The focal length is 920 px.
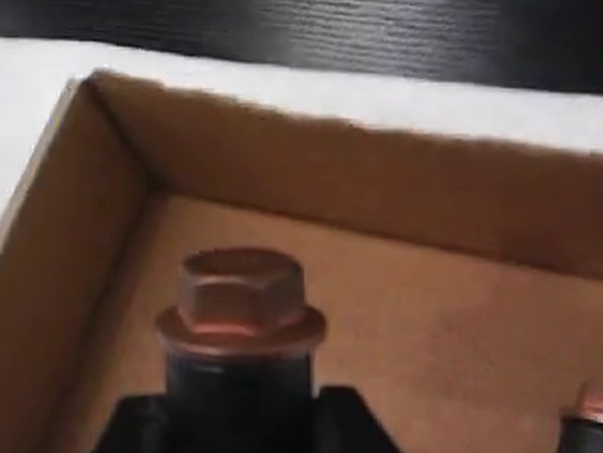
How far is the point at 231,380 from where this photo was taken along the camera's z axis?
11.1cm

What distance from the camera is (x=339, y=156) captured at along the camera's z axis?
0.664 ft

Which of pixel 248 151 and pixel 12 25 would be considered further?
pixel 12 25

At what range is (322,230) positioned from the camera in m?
0.230

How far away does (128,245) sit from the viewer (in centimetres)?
23.3

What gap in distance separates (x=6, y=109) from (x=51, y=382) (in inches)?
3.46

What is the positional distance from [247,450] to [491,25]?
0.572 ft

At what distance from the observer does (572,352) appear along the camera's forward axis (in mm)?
210

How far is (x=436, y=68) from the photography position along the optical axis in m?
0.251

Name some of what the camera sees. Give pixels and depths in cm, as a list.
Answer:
- sleeved bolt (241, 348): 11.0 cm

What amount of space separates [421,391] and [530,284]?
3.6 cm

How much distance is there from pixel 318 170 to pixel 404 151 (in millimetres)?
24

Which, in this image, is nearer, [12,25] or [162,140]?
[162,140]

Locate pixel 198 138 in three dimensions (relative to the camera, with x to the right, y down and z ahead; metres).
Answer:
(-0.024, -0.020, 0.212)

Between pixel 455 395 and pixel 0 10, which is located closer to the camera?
pixel 455 395

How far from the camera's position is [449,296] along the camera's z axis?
219 millimetres

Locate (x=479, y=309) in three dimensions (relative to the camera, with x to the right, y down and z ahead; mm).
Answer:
(41, 19, 216)

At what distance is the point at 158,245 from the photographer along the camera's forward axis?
232 mm
